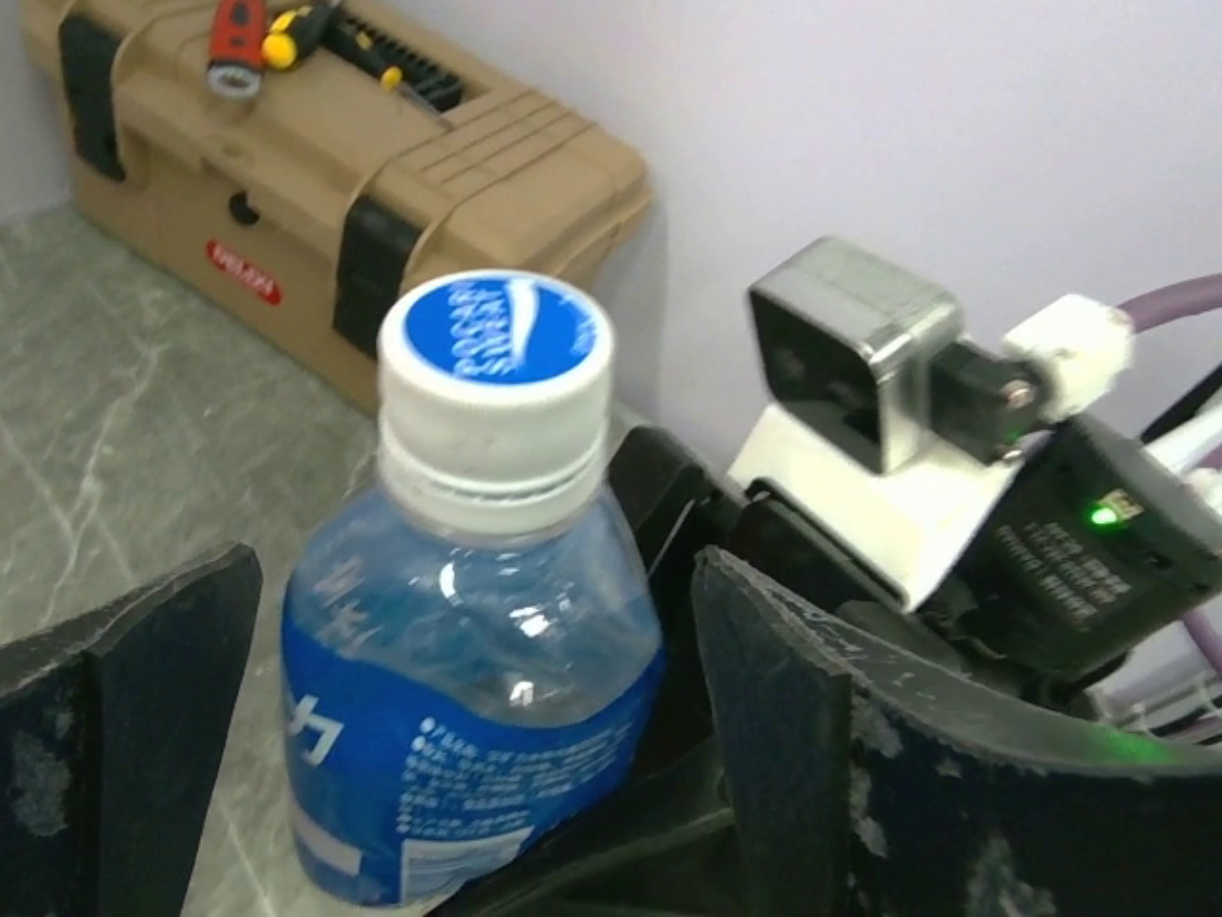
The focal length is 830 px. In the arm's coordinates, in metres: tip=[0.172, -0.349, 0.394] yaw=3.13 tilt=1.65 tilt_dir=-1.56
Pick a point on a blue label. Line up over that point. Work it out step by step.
Blue label: pixel (501, 329)
Spot straight below the gripper: (474, 560)
Offset right in the image ≈ -0.011 m (measured in the arm's xy plane; from this camera angle, the point appears right of the landing spot)
Offset up in the image ≈ -0.006 m (measured in the arm's xy plane; from this camera angle, the point appears above the landing spot)
Image right, in the arm's axes = (cos(yaw), sin(yaw)) = (cos(3.13), sin(3.13)) = (-1.000, 0.012)
Image up, in the arm's axes = (-sin(yaw), cos(yaw)) = (-0.012, -1.000)
Move = offset right × image right + offset up × image up = -0.011 × (-1.000, 0.012) + (-0.006) × (-0.012, -1.000) = (0.011, 0.006) m
Goal = tip + move = (0.172, -0.349) + (0.011, 0.006) = (0.183, -0.343) m
Distance to move = √(0.011² + 0.006²) = 0.013 m
Lined up to begin with (within 0.02 m)? 0.013 < 0.02, so yes
